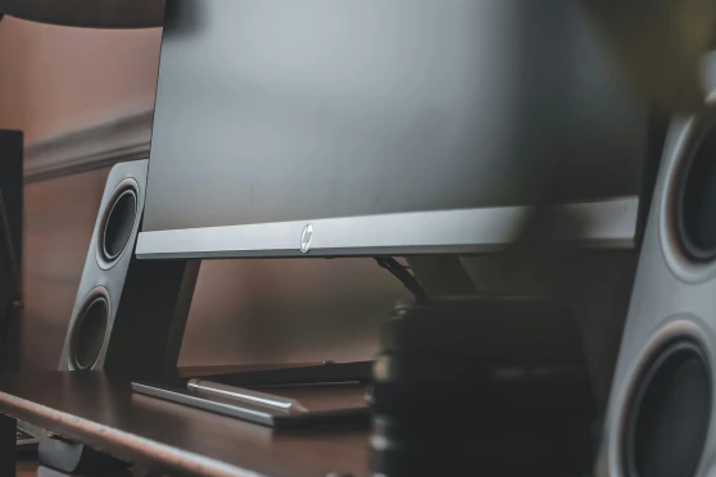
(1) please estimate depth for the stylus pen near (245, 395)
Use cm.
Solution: 112.9
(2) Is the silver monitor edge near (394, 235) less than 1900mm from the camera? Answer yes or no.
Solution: Yes.
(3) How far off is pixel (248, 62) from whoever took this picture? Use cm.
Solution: 137.1
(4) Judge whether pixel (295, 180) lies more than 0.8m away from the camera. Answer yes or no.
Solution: Yes.
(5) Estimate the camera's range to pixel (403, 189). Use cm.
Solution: 112.8
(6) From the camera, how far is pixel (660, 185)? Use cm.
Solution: 90.5
